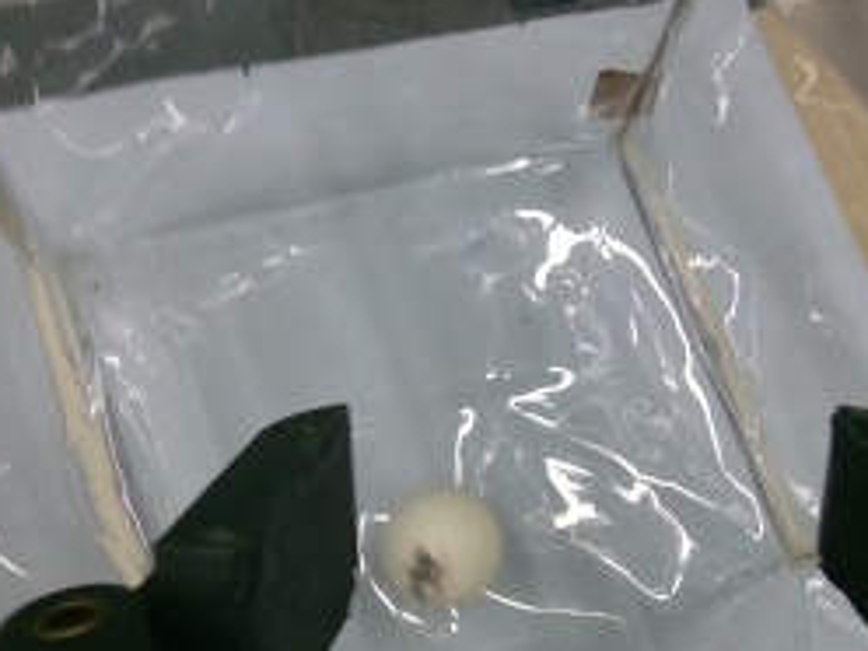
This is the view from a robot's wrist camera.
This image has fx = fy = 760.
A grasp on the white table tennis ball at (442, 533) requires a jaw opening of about 4.5 centimeters.
